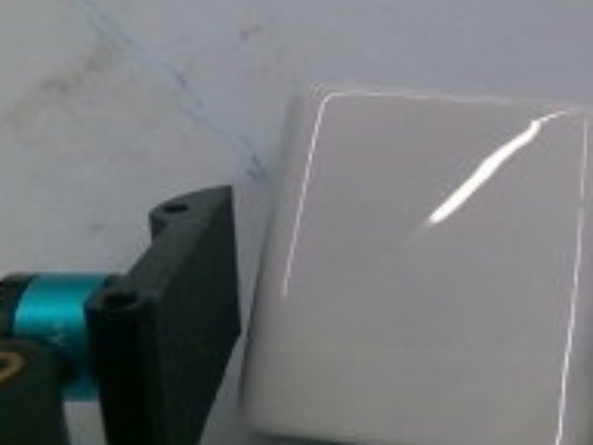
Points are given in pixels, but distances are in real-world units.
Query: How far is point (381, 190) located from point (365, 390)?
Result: around 2.3cm
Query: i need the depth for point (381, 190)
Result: around 7.9cm
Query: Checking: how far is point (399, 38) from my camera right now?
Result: around 12.8cm
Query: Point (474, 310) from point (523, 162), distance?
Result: around 1.9cm
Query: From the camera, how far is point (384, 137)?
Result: around 8.2cm
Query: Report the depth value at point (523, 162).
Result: around 7.9cm
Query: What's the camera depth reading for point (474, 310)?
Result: around 7.4cm
